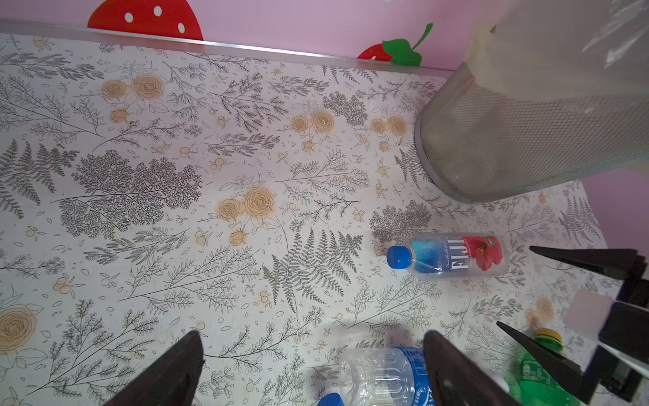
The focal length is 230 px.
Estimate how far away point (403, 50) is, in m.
0.451
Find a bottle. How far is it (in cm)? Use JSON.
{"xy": [442, 254], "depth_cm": 30.2}
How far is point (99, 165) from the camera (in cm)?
28.7
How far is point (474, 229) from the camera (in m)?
0.403
